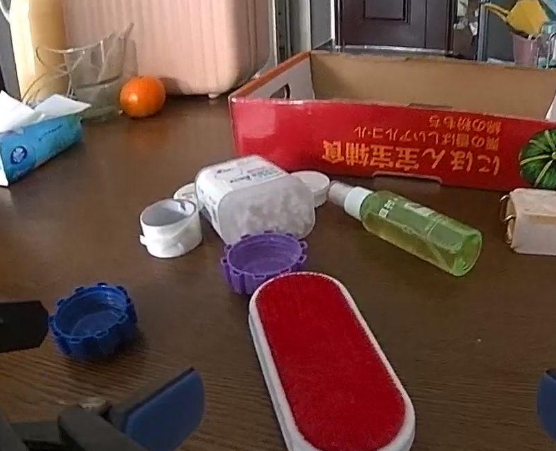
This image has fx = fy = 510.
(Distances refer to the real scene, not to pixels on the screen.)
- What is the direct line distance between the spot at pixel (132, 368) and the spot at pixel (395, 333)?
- 15.0 centimetres
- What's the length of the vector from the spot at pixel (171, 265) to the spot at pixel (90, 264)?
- 6.9 centimetres
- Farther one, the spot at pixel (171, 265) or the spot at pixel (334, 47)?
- the spot at pixel (334, 47)
